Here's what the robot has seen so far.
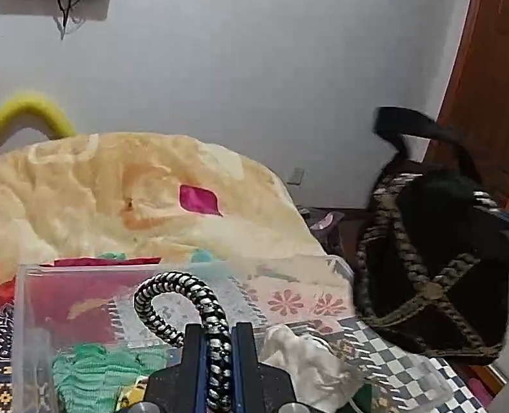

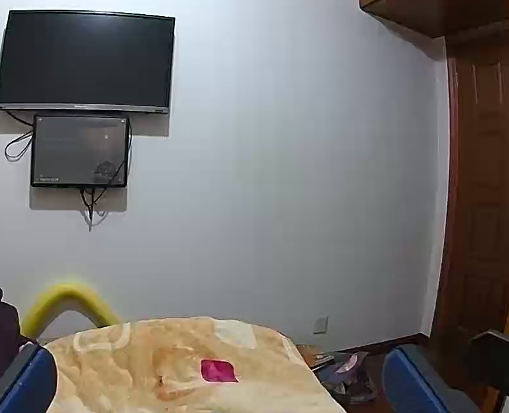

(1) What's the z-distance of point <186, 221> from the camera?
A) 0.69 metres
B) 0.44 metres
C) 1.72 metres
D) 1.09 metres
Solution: C)
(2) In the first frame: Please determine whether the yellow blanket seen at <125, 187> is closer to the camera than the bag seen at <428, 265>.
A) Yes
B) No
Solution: B)
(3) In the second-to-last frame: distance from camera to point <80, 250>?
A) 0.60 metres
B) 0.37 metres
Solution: A)
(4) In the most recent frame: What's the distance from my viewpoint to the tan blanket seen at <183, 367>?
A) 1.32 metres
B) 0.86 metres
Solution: B)
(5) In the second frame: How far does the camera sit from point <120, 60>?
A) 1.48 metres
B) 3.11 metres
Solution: A)
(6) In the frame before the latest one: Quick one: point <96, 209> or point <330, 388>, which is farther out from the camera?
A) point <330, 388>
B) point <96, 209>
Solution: B)
